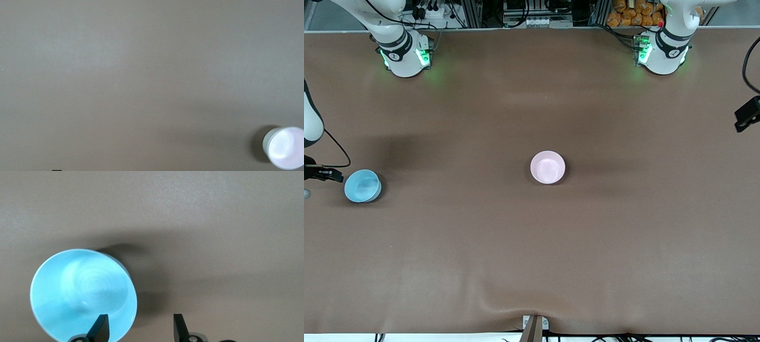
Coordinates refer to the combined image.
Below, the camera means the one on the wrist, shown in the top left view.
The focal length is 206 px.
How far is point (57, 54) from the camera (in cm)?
60.9
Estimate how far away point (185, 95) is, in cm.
60.8
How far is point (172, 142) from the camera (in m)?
0.629
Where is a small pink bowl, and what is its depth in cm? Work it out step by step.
Location: (284, 148)
Edge pixels: (282, 127), (282, 169)
Apparent size = 169 - 127 = 42 px
Real size ≈ 12.0 cm
Depth = focal length · real size / apparent size = 206 · 12.0 / 42 = 58.9 cm
